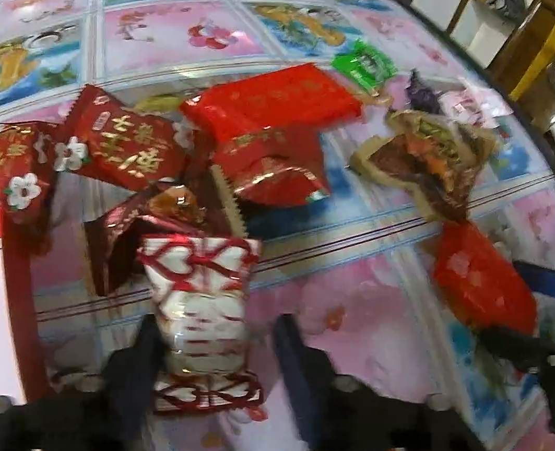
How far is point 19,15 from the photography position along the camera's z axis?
0.222 m

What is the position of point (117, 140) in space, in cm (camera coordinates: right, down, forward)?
(-7.0, -3.9, 12.7)

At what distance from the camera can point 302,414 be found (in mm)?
77

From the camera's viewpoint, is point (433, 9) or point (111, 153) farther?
point (433, 9)

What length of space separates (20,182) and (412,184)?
20.3 centimetres

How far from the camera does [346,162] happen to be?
190 mm

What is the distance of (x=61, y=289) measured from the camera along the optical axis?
114 millimetres

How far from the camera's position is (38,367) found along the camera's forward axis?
89 mm

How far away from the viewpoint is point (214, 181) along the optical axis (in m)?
0.129

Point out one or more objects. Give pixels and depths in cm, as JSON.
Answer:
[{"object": "long red pack", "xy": [270, 101], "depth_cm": 17.7}]

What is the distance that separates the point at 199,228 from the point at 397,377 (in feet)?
0.369

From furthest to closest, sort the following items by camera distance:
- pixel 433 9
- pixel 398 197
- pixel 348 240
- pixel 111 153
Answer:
pixel 433 9 > pixel 398 197 > pixel 348 240 > pixel 111 153

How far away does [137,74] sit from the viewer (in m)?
0.191

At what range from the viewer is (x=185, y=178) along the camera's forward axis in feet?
0.436

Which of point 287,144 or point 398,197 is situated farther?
point 398,197

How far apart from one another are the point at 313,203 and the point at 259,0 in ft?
0.911

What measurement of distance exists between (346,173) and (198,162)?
0.088m

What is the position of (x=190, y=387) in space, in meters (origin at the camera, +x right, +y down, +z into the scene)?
(-0.028, 0.056, 0.097)
